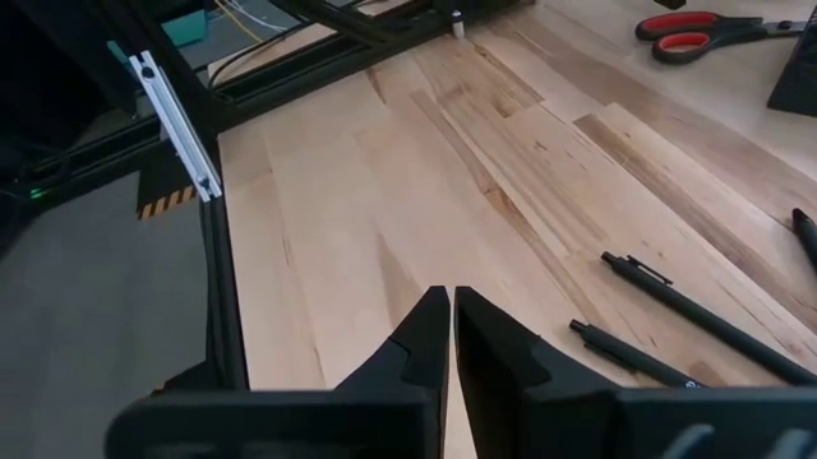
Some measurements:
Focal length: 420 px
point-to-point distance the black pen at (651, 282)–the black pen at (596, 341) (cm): 5.3
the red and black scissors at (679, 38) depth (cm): 38.1
